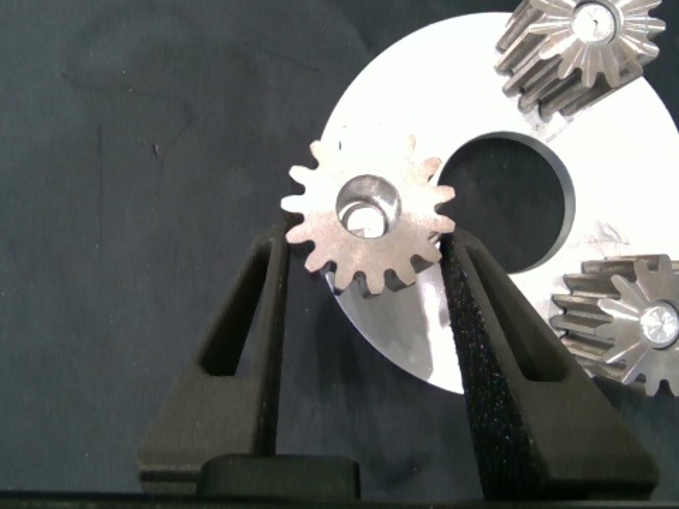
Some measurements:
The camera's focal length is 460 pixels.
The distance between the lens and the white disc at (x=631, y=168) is 0.171 meters.
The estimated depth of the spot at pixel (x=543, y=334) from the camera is 0.086 meters.
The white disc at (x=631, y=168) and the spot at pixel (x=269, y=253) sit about 0.145 meters from each other.
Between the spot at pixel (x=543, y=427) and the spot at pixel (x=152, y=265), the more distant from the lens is the spot at pixel (x=152, y=265).
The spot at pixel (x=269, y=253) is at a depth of 0.101 meters.
